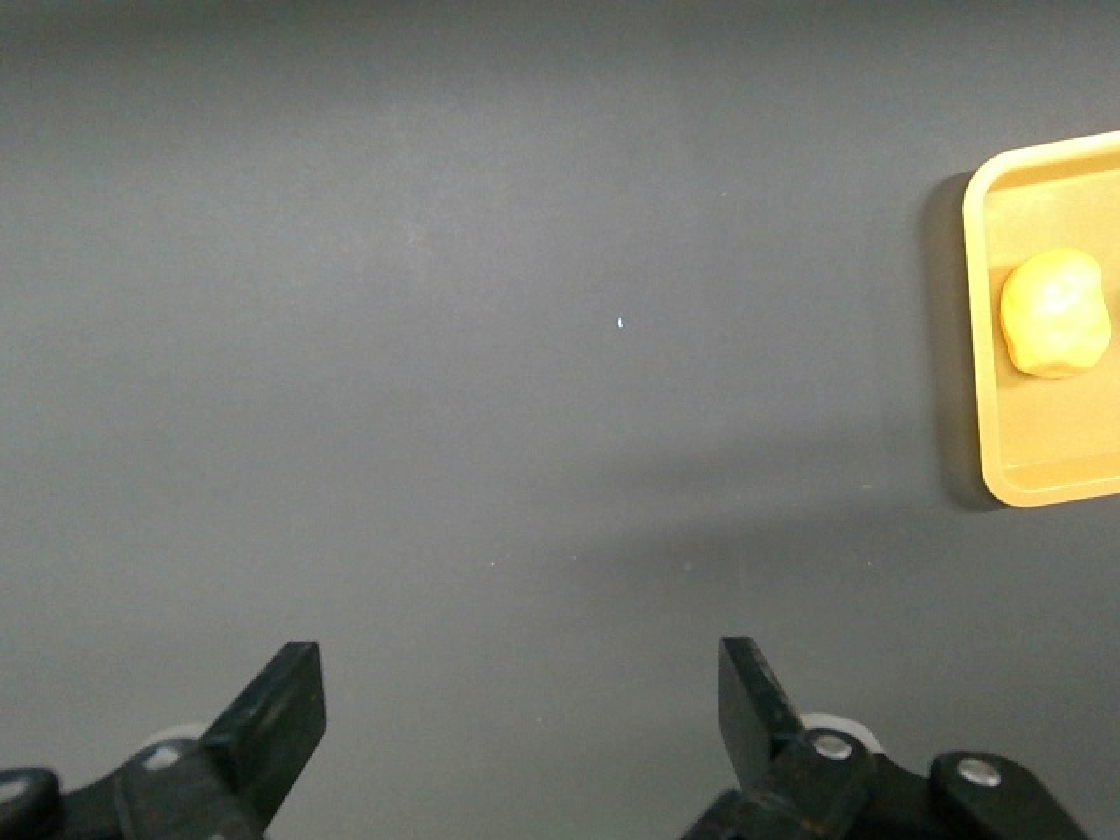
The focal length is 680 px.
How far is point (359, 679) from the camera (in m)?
0.568
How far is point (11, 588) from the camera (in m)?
0.558
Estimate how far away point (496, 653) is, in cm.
56.3
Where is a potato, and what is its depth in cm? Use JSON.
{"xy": [1056, 312], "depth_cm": 46.8}
